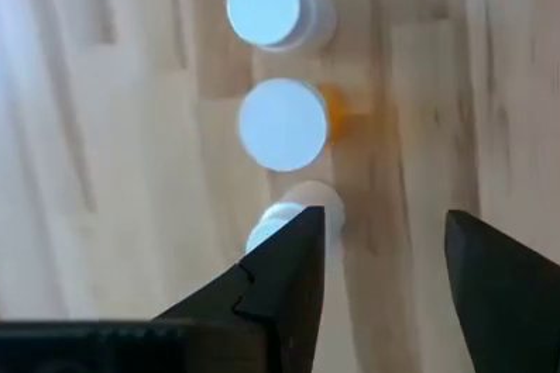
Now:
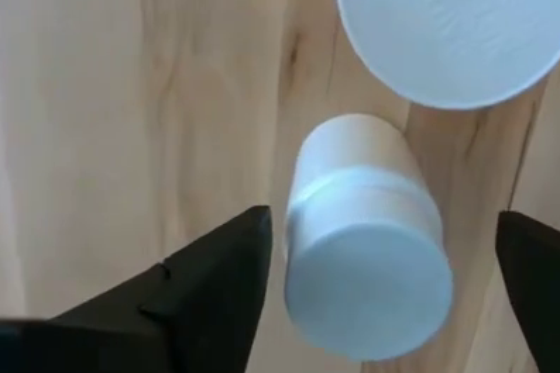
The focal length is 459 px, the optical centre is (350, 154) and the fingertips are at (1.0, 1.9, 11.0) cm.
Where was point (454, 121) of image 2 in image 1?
[357, 172]
